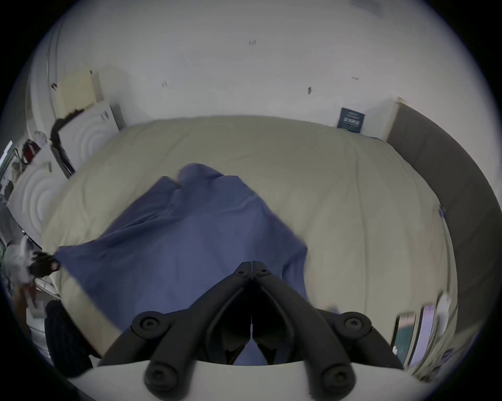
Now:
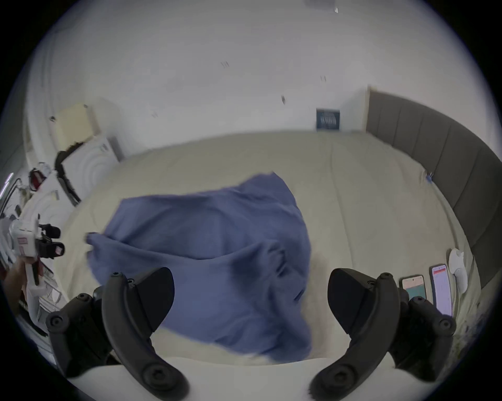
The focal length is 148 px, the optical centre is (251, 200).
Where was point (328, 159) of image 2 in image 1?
[353, 168]
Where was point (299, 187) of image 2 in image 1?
[325, 200]
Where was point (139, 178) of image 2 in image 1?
[138, 155]
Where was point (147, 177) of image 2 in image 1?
[147, 154]
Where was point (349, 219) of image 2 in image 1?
[371, 247]
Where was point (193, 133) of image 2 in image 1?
[204, 109]
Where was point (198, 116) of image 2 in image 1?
[212, 91]
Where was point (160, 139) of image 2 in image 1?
[166, 111]
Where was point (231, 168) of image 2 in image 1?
[247, 160]
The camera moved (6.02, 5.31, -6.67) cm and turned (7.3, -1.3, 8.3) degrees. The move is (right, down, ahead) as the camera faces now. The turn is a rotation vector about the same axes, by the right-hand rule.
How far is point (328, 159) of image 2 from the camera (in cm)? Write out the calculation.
Match in image 1: (353, 168)
Lens distortion: too large to triangulate
Depth: about 52.7 cm
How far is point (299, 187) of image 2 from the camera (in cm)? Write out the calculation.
Match in image 1: (325, 200)
Lens distortion: too large to triangulate
Depth: about 41.2 cm
